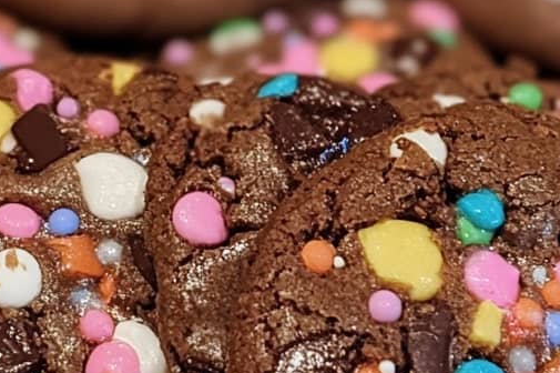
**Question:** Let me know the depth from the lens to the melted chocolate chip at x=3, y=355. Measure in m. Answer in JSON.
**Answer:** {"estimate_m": 0.255}

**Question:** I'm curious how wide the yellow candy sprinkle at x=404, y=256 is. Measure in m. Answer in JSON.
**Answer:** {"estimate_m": 0.009}

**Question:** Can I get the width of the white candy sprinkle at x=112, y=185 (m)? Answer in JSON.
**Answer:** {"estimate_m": 0.009}

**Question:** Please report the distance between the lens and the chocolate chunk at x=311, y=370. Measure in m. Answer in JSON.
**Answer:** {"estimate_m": 0.242}

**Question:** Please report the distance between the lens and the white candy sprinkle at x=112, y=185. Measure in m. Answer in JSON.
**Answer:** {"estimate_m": 0.267}

